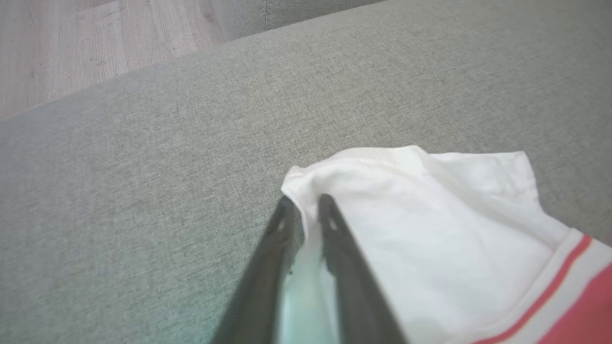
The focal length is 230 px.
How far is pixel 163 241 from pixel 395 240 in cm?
11.0

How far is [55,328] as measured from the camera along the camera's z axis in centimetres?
9.9

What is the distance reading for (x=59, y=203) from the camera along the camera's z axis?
0.395 feet

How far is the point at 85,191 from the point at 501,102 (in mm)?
246

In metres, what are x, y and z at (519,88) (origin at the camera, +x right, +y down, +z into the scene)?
(0.137, -0.061, 0.143)

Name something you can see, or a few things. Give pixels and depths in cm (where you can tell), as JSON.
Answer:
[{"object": "white sleeve", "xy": [430, 214], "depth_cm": 10.9}, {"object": "wooden floor", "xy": [71, 43]}]

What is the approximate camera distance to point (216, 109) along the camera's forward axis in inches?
5.54

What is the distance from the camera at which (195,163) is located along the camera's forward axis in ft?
0.415

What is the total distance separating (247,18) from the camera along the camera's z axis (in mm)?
287

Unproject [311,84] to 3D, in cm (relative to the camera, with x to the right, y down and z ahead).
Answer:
(0.4, -6.2, 14.7)

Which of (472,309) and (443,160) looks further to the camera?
(443,160)

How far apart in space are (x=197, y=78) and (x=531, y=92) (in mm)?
216

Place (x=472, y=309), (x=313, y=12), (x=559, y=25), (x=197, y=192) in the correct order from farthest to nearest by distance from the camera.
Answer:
(x=313, y=12)
(x=559, y=25)
(x=197, y=192)
(x=472, y=309)

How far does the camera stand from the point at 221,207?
0.117m

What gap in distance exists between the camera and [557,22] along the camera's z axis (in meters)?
0.172

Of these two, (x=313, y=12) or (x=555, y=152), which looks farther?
(x=313, y=12)

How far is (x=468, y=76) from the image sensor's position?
14.7 cm

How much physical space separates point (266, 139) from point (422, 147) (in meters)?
0.087
